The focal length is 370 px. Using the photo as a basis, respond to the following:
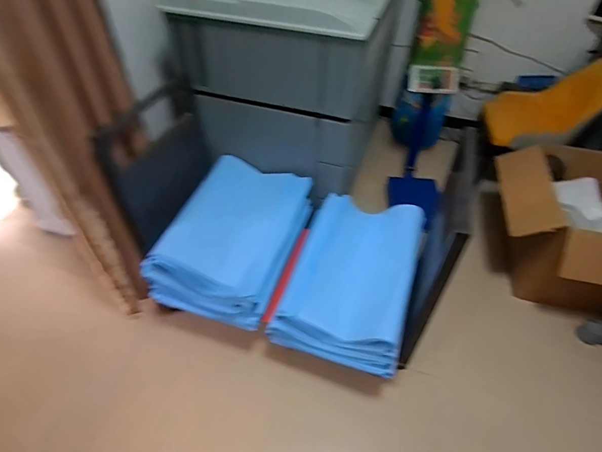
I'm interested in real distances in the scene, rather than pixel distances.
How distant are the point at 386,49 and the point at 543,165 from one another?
4.278 ft

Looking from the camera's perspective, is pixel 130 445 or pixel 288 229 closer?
pixel 288 229

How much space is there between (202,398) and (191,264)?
0.91 m

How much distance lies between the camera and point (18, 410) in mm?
1608

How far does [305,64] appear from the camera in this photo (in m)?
1.38

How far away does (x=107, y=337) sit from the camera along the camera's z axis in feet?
5.98

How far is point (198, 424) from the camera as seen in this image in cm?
186.8

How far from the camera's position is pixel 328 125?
1.49 m

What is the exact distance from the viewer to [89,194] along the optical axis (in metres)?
1.31

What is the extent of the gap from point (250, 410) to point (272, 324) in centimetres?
79.8

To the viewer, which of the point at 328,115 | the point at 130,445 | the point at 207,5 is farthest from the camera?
the point at 130,445

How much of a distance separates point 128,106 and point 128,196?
33.7 centimetres

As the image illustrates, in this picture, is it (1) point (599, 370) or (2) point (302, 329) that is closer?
(2) point (302, 329)

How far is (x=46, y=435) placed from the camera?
157.9cm

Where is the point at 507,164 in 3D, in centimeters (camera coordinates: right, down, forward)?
(113.4, -34.0, 205.7)

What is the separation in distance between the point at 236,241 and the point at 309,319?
417 millimetres

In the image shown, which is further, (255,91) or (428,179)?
(428,179)

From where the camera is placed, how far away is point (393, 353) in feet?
4.15

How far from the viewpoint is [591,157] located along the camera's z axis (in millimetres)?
1934

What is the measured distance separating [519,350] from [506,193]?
87.8cm

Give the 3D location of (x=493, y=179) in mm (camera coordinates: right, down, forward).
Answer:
(1107, -267, 2144)

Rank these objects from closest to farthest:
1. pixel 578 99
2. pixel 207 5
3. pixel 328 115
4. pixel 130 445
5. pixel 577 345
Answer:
pixel 207 5, pixel 328 115, pixel 130 445, pixel 577 345, pixel 578 99

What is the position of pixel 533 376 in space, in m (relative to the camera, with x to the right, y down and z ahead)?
(1.265, 0.815, 2.030)
